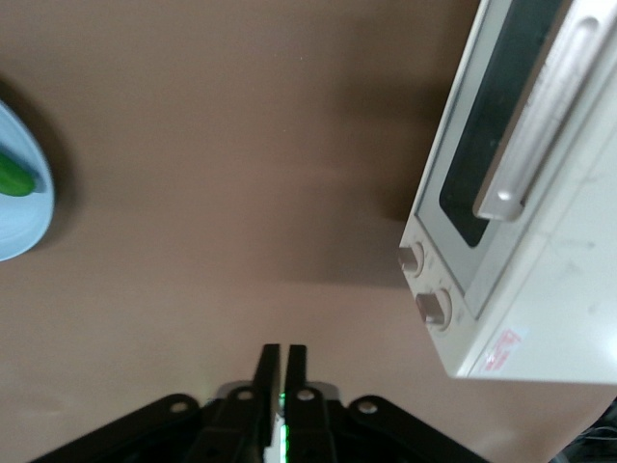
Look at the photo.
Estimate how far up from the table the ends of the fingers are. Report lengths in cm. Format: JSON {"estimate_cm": 28.2}
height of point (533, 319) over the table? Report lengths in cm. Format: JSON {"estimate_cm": 20.9}
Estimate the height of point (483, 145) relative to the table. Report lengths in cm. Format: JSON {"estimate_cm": 11.0}
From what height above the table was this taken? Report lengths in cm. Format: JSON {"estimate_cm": 38.4}
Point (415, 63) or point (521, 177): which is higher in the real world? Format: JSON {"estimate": "point (521, 177)"}
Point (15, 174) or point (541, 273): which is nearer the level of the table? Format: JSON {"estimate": "point (15, 174)"}
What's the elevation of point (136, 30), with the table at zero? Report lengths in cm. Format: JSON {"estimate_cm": 0.0}
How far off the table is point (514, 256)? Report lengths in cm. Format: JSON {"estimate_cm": 20.3}
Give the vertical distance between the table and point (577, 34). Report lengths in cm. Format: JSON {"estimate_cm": 19.0}
